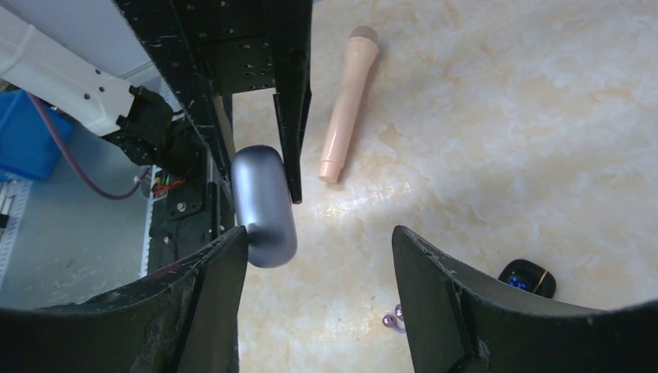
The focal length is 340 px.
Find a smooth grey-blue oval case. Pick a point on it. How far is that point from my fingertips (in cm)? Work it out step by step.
Where the fingertips would meet: at (320, 235), depth ≈ 14.9 cm
Smooth grey-blue oval case: at (261, 194), depth ≈ 15.6 cm
Forward = object depth − fingertip depth = 15.6 − 14.9 = 0.7 cm
Right of the fingertips ≈ -2.7 cm
Down from the fingertips ≈ -1.8 cm
Distance = √(forward² + right² + down²) = √(0.7² + (-2.7)² + (-1.8)²) = 3.3 cm
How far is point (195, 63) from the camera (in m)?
0.15
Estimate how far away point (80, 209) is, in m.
0.61
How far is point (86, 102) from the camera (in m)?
0.39
